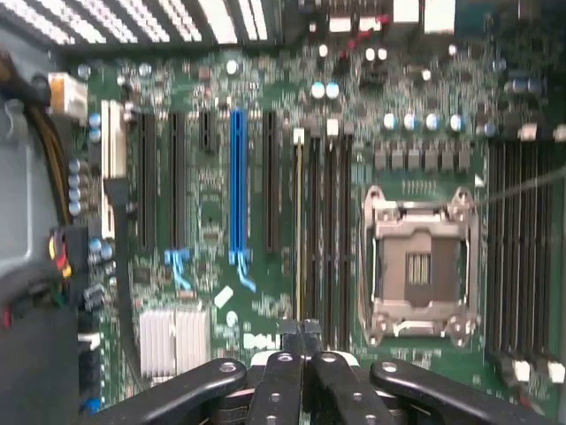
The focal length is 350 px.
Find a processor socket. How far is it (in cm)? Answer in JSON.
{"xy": [421, 257], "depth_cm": 22.2}
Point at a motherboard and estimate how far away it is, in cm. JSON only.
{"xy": [325, 181], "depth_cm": 22.2}
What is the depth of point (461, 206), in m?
0.218
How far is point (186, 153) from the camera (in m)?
0.231
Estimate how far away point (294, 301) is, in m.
0.229
